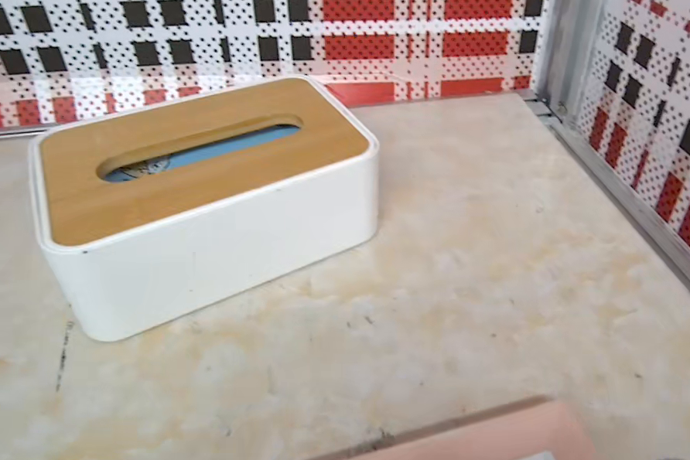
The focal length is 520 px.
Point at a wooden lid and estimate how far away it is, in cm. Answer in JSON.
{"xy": [98, 209], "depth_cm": 27.0}
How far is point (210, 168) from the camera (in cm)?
29.8
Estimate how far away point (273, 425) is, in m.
0.247
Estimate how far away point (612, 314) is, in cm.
30.5
